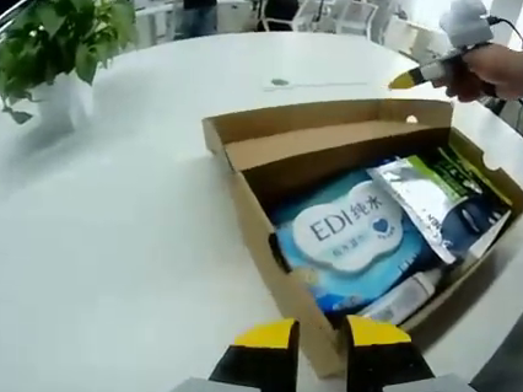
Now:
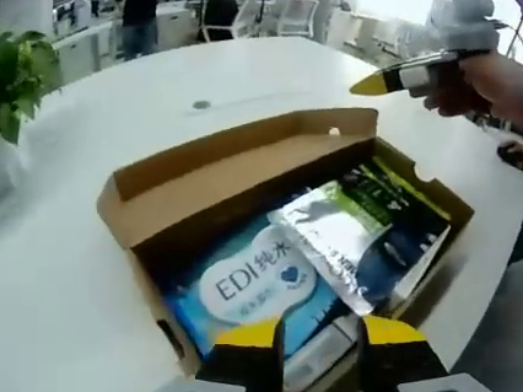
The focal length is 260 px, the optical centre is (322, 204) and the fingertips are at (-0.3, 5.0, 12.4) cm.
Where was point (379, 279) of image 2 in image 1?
[459, 238]
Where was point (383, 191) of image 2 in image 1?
[458, 171]
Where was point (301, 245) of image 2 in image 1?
[396, 198]
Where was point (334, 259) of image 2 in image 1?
[423, 215]
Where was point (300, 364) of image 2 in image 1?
[385, 308]
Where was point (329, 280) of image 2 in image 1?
[420, 229]
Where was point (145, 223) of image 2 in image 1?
[250, 157]
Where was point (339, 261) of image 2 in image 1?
[427, 217]
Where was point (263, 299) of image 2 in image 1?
[355, 243]
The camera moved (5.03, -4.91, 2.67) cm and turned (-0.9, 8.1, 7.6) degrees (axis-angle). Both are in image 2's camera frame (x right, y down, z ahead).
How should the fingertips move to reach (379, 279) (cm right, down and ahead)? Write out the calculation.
Match in image 1: (459, 238)
Lens distortion: noticeable, but triangulation still works here
Corrected for the turn = (459, 238) rotated by (0.9, -8.1, -7.6) degrees = (418, 217)
Parallax in y = 217 - 279 = -62 px
Pixels from centre = 217 - 204 = 13 px
Depth = (focal length * move down - pixels from centre * move ahead) / parallax = (260 * (-4.91) - 13 * 2.67) / (-62) = (-1276.6 - 34.71) / (-62) = -1311.31 / (-62) = 21.2 cm
Right of the camera ~ 4.9 cm
Down from the camera ~ 6.4 cm
From the fingertips = (right, down, depth) - fingertips = (4.9, 6.4, 21.2) - (-0.3, 5.0, 12.4) = (5.2, 1.4, 8.8) cm
Between the fingers? no
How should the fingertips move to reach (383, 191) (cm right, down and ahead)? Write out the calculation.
Match in image 1: (458, 171)
Lens distortion: too large to triangulate
Estimated depth ~ 27.6 cm
Right of the camera = (x - centre x) * depth / focal length = (383 - 322) * 27.6 / 260 = 6.5 cm
Down from the camera = (y - centre y) * depth / focal length = (191 - 204) * 27.6 / 260 = -1.4 cm
From the fingertips = (right, down, depth) - fingertips = (6.5, -1.4, 27.6) - (-0.3, 5.0, 12.4) = (6.8, -6.4, 15.2) cm
Between the fingers? no
